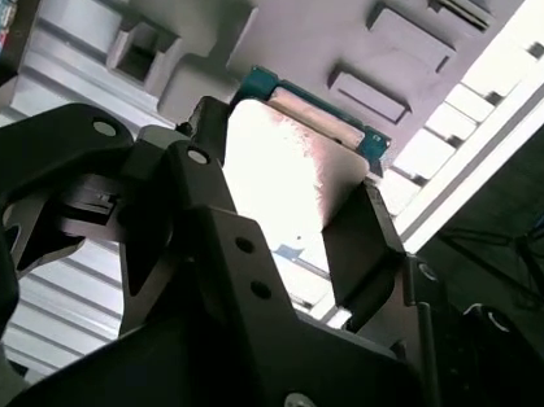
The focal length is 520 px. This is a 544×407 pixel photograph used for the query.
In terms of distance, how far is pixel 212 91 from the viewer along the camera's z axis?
0.218m

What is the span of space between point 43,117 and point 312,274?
37.8cm

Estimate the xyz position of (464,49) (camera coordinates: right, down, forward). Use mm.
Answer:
(125, -100, 338)

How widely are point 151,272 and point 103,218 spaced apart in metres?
0.017

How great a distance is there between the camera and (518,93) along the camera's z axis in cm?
35.9

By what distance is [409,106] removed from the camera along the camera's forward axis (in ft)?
1.180

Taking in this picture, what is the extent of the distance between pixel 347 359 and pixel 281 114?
7.3 centimetres

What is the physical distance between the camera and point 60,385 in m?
0.062

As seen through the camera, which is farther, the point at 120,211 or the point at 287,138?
the point at 287,138

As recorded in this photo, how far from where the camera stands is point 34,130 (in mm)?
96

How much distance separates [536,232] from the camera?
1290 millimetres

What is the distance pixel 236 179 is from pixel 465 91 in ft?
0.877

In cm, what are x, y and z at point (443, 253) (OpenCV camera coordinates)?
(46.9, 13.7, 143.5)

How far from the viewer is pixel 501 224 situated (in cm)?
140.7

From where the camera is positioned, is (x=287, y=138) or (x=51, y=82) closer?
(x=287, y=138)

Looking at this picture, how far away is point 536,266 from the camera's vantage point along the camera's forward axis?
121.7 centimetres

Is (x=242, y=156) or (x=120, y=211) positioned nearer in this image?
(x=120, y=211)

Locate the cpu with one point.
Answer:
[290, 167]
